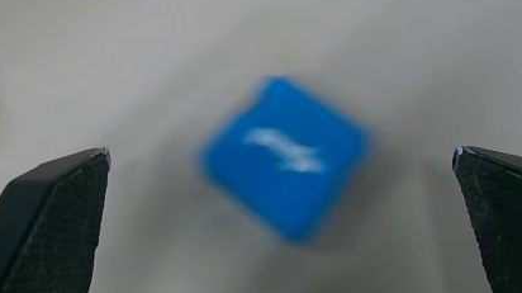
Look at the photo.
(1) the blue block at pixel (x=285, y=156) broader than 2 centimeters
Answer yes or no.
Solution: yes
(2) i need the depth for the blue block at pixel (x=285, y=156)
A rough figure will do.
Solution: 12 centimeters
